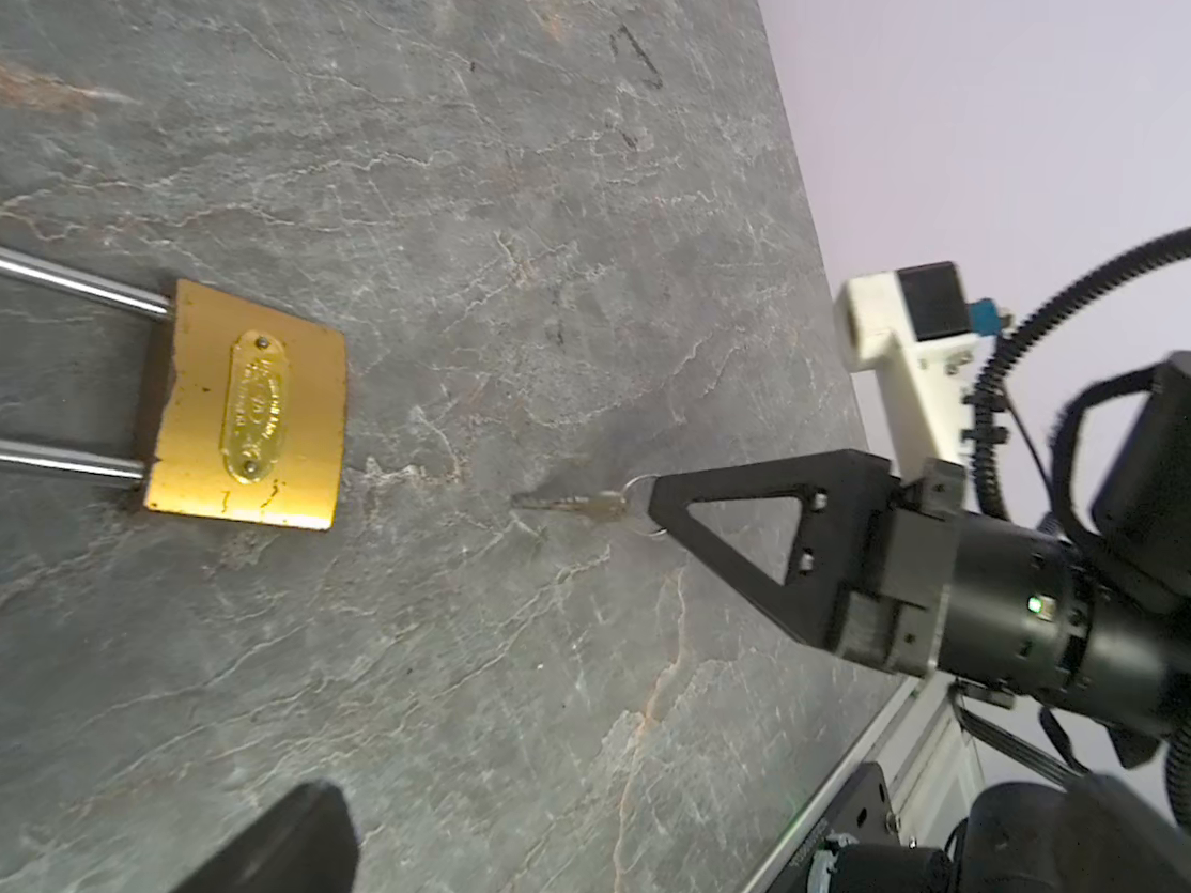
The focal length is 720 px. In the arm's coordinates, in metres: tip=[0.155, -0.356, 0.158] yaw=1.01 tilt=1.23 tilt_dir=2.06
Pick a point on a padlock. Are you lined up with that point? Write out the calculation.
Padlock: at (253, 386)
Spot straight below the gripper: (172, 836)
Offset right in the picture ≈ -0.018 m (measured parallel to the ground, though from here the point appears right of the landing spot)
Offset up in the picture ≈ 0.098 m
Picture right, in the arm's axes = (cos(yaw), sin(yaw)) = (cos(1.01), sin(1.01)) = (0.532, 0.847)
Picture up, in the arm's axes = (-sin(yaw), cos(yaw)) = (-0.847, 0.532)
Move = offset right × picture right + offset up × picture up = -0.018 × (0.532, 0.847) + 0.098 × (-0.847, 0.532) = (-0.093, 0.037) m
Target = tip + move = (0.155, -0.356) + (-0.093, 0.037) = (0.062, -0.319) m
Distance to move = √((-0.093)² + 0.037²) = 0.100 m
Lined up (within 0.02 m)? 0.100 ≥ 0.02, so no
